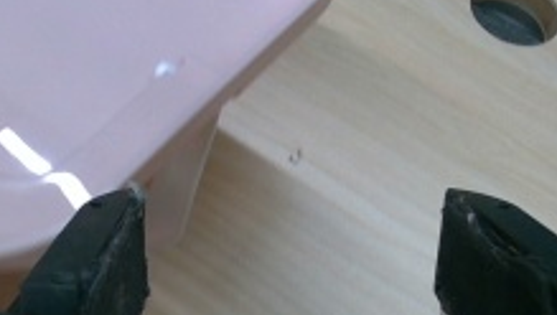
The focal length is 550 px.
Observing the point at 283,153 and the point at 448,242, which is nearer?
the point at 448,242

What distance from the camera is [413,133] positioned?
0.27 meters

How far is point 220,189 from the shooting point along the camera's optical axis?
0.804 feet

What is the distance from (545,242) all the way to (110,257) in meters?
0.06

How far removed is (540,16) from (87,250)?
326 mm

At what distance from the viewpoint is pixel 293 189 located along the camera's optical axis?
0.25 meters

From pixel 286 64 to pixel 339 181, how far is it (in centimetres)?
6.8

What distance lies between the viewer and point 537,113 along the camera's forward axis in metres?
0.28

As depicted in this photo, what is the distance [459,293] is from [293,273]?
144mm

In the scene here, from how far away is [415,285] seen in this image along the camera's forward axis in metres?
0.23

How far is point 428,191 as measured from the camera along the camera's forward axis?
25.5cm

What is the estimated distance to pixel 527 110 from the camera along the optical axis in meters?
0.28

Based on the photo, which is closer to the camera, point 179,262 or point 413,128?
point 179,262

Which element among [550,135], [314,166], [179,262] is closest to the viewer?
[179,262]

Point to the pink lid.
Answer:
(87,26)

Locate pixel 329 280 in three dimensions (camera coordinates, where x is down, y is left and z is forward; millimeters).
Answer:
(52, -21, 230)

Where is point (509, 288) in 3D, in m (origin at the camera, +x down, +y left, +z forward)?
(0.018, -0.031, 0.076)

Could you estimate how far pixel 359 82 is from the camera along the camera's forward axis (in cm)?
28.1
